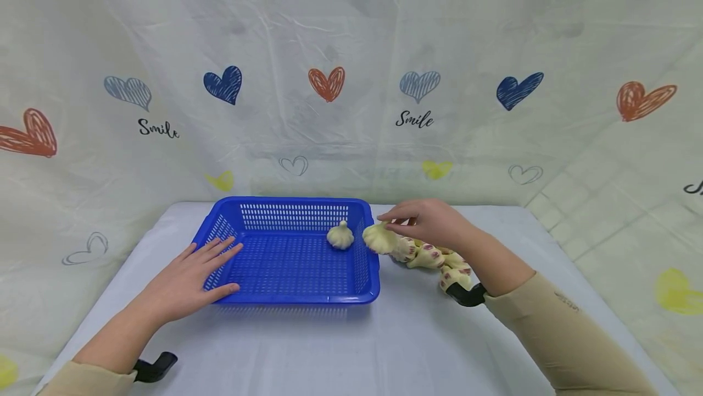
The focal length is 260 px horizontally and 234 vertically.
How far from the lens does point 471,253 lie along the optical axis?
35.9 centimetres

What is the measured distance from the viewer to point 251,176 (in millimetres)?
718

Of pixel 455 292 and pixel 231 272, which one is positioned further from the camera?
pixel 231 272

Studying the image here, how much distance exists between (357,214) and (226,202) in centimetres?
30.0

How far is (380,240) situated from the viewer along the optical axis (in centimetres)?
44.2

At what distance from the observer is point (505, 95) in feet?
1.81

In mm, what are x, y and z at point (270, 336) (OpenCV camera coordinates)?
(-131, 275, 462)

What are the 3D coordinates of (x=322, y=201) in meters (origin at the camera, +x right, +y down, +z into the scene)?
(-0.049, 0.009, 0.607)

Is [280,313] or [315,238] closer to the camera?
[280,313]

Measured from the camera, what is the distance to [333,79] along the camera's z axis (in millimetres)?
542

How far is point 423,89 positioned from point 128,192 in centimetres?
70.2

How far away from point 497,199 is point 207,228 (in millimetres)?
756

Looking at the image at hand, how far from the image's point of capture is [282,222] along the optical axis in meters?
0.64

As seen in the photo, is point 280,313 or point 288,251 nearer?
point 280,313

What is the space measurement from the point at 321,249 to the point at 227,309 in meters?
0.23

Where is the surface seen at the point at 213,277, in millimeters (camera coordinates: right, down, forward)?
(-260, 177, 517)

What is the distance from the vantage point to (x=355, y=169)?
72.2cm

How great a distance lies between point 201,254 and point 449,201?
65.5cm

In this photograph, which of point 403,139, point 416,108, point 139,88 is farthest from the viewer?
point 403,139

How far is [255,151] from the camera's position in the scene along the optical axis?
67.6cm

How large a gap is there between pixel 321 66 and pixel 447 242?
1.452ft

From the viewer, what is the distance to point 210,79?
52.7 centimetres

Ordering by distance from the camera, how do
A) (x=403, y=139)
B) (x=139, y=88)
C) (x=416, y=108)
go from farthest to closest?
1. (x=403, y=139)
2. (x=416, y=108)
3. (x=139, y=88)
